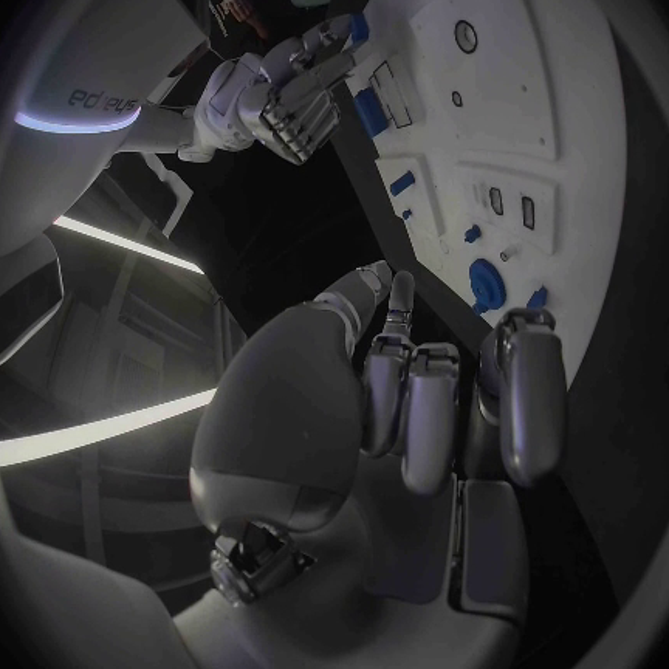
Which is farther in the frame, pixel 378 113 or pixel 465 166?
pixel 378 113

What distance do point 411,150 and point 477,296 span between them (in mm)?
195

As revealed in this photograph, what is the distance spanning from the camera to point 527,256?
0.147m

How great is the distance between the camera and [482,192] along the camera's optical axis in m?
0.158

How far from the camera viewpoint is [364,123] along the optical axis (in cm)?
25.1

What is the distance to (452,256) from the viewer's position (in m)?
0.302

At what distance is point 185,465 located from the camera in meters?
1.838

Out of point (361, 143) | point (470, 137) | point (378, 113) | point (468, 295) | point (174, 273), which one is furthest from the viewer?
point (174, 273)

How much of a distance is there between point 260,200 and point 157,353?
2067mm

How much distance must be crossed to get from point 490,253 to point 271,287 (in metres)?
1.372

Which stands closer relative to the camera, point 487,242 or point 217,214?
point 487,242

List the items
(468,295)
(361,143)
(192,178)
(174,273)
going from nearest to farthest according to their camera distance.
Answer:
(468,295), (361,143), (192,178), (174,273)

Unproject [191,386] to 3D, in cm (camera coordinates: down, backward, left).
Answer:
(54.1, -231.5, 184.3)

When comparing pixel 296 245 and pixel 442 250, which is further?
pixel 296 245

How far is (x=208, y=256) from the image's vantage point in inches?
53.03

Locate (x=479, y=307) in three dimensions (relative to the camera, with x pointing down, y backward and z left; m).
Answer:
(-0.031, -0.263, -0.214)

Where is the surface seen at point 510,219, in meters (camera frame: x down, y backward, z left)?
(-0.086, -0.140, -0.164)

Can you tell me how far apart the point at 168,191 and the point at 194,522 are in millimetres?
2210

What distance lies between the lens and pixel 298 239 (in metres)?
1.281

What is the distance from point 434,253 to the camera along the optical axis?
365 millimetres

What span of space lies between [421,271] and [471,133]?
372 millimetres

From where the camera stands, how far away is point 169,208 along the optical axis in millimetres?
1116

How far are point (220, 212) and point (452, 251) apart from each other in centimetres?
140.3
